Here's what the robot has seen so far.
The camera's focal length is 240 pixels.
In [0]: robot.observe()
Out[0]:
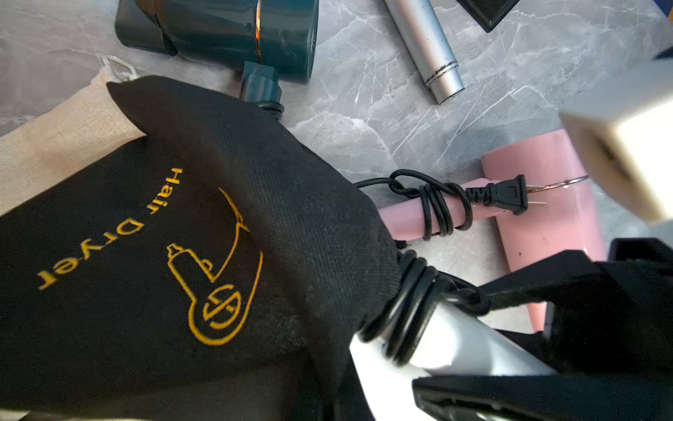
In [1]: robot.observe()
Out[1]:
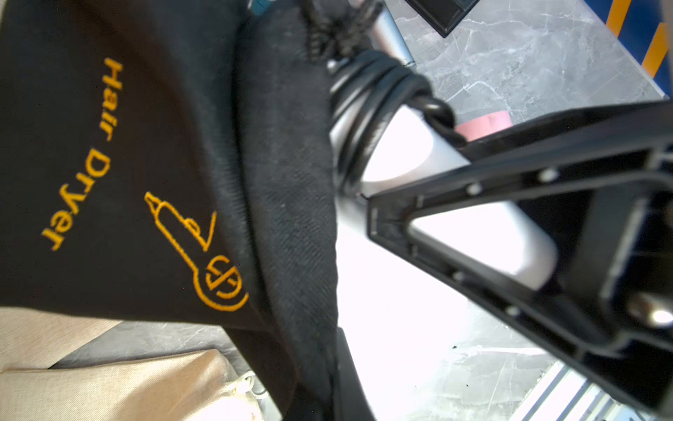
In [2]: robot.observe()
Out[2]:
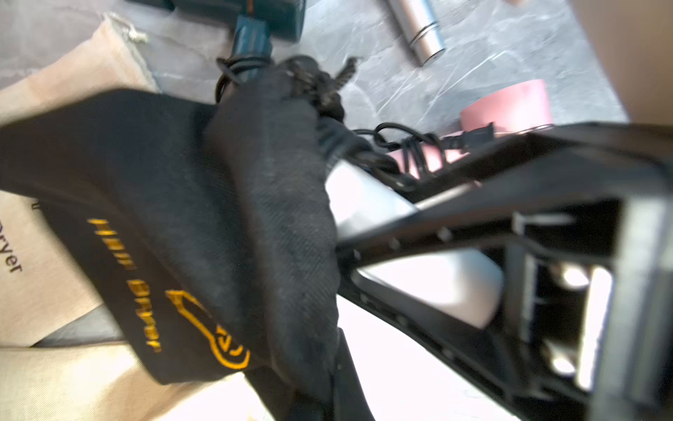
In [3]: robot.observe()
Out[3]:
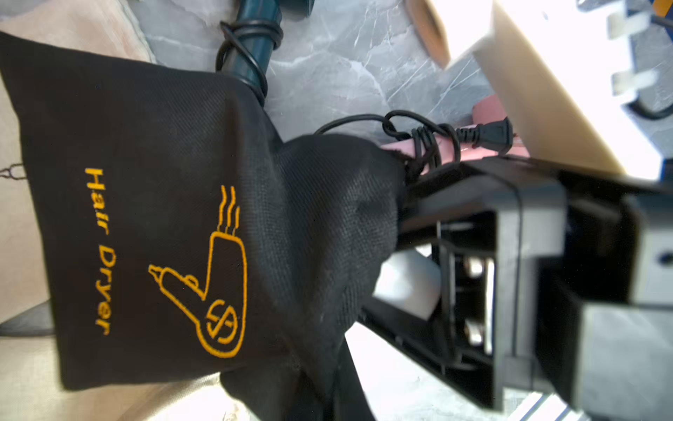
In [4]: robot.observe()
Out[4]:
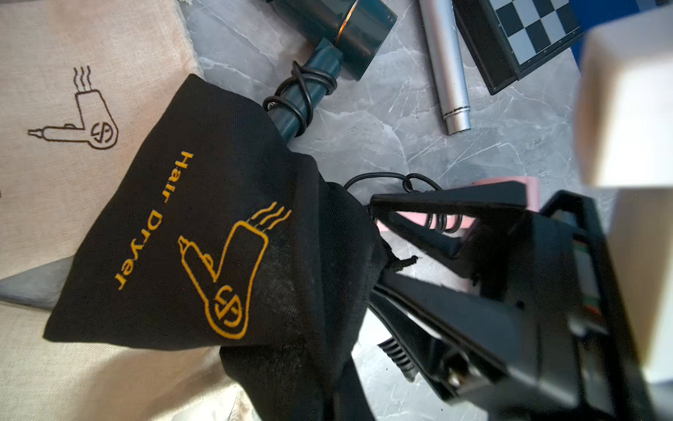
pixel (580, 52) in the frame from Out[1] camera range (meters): 0.33
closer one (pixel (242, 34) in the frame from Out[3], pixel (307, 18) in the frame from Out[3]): pixel (242, 34) in the frame from Out[3]
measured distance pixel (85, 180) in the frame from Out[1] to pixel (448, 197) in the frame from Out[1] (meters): 0.16
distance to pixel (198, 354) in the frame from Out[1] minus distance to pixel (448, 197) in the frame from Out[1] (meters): 0.17
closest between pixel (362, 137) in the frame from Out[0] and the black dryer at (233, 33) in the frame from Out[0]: black dryer at (233, 33) in the frame from Out[0]
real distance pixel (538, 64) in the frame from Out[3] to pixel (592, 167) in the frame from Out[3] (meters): 0.03
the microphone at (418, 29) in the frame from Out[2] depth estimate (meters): 0.24
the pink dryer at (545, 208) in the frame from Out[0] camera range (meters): 0.18
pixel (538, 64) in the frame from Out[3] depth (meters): 0.07
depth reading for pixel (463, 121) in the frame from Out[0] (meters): 0.25
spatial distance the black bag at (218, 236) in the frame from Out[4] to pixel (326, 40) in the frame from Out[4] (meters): 0.21
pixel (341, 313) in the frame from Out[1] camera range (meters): 0.26
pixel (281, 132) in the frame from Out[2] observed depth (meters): 0.07
